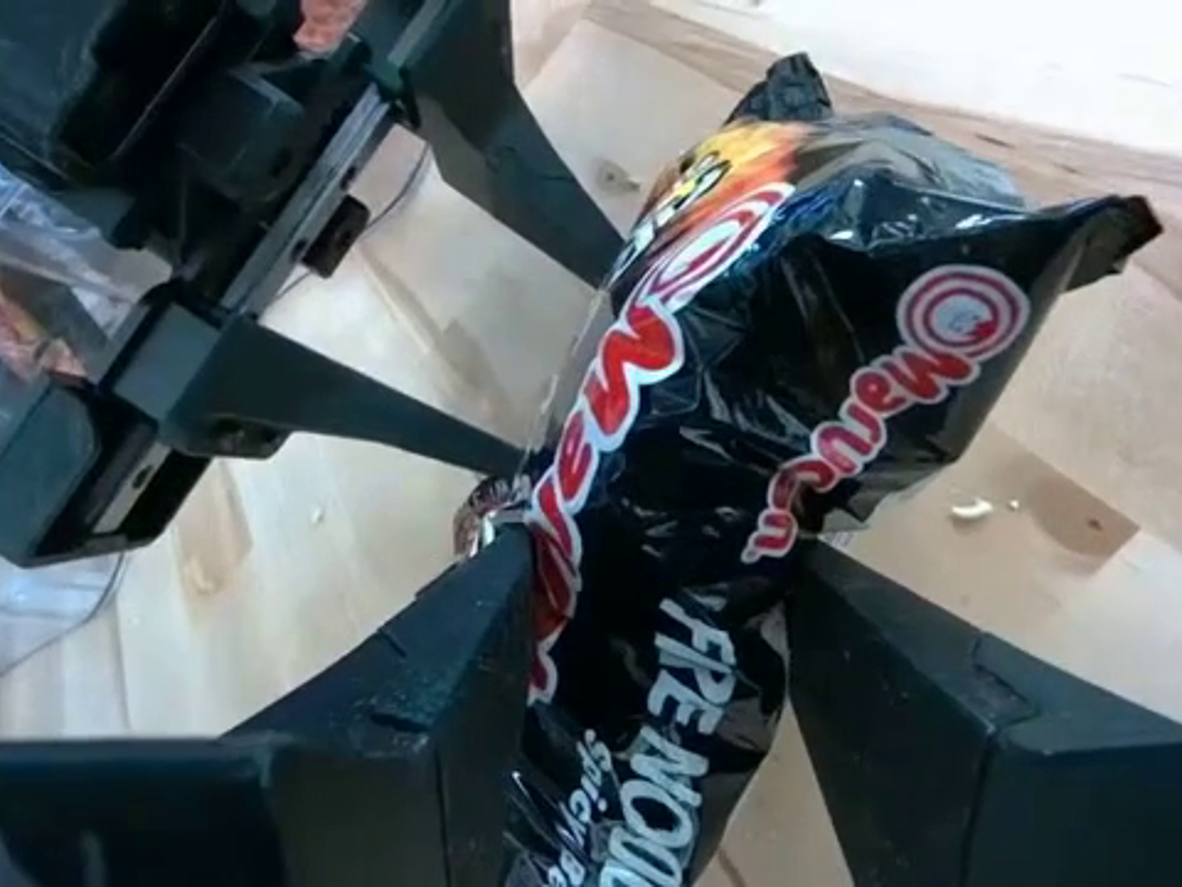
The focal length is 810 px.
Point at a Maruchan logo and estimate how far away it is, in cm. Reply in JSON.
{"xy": [964, 304], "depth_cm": 7.7}
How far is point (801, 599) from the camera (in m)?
0.097
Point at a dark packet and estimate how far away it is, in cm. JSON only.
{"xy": [838, 279], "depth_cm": 8.1}
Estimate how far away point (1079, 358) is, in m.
0.130
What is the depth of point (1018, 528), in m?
0.127
